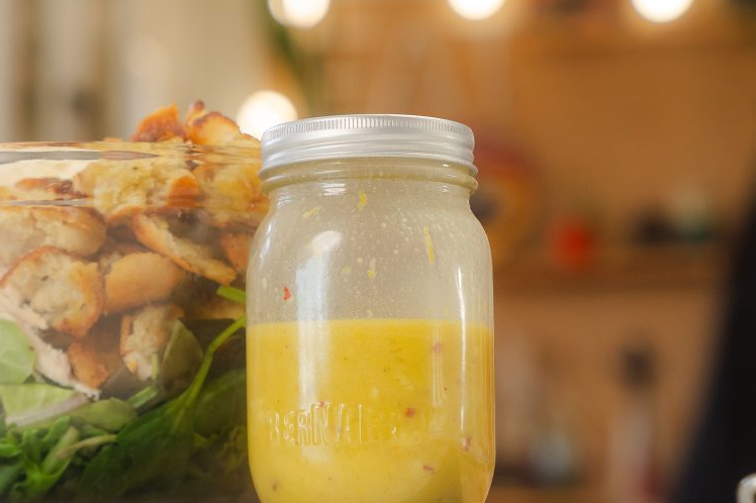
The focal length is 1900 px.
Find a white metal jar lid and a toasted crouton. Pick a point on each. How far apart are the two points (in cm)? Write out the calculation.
White metal jar lid: pixel (368, 139), depth ≈ 60.4 cm
Toasted crouton: pixel (27, 226), depth ≈ 66.2 cm
Difference across the image ≈ 11.8 cm
Depth difference = 66.2 - 60.4 = 5.8 cm
Straight-line distance = sqrt(difference across the image^2 + depth difference^2) = sqrt(11.8^2 + 5.8^2) = 13.1 cm
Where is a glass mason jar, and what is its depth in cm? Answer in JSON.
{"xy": [371, 326], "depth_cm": 59.4}
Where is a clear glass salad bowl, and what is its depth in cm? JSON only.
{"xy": [18, 327], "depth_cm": 65.5}
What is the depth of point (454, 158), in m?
0.615
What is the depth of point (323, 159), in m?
0.607
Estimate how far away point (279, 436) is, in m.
0.605
